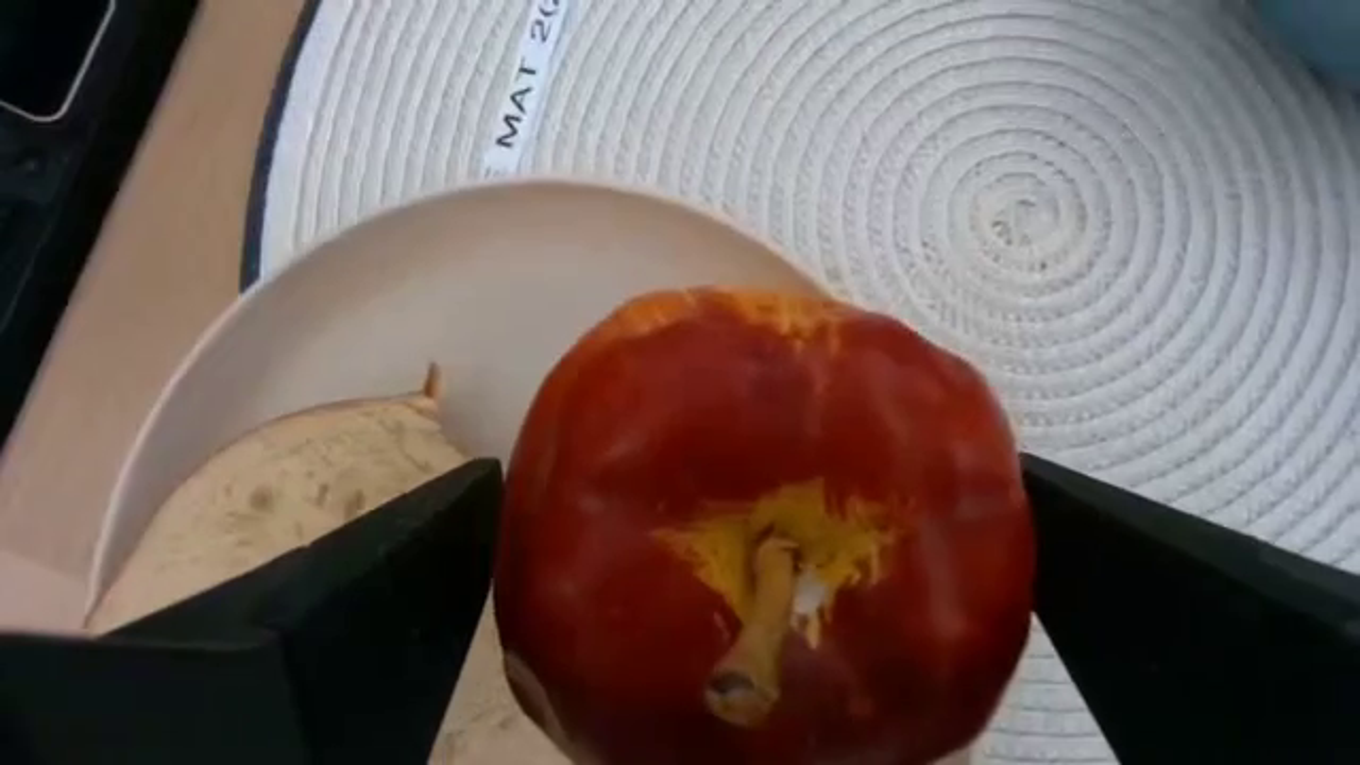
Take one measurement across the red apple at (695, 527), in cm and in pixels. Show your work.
Actual size ≈ 6.3 cm
Edge pixels: (502, 527), (1031, 527)
Apparent size = 1031 - 502 = 529 px
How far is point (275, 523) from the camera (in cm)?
13.4
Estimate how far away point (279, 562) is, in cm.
7.1
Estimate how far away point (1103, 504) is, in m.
0.084
